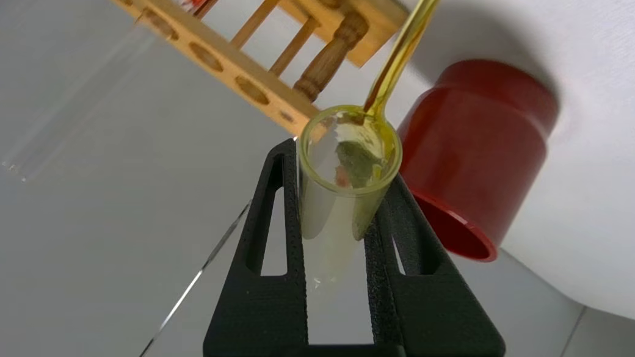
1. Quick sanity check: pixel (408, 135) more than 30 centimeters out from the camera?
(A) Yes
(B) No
(B)
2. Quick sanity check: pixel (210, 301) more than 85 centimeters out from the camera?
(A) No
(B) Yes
(A)
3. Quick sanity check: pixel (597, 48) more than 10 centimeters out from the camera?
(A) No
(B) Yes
(B)
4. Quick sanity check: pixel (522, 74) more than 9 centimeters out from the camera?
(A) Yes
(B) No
(A)
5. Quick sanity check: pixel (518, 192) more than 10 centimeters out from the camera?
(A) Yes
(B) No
(A)
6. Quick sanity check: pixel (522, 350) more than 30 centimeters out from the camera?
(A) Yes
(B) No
(A)
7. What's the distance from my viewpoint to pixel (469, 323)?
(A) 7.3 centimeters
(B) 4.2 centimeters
(A)
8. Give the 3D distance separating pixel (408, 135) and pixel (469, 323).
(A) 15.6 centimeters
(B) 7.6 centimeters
(A)
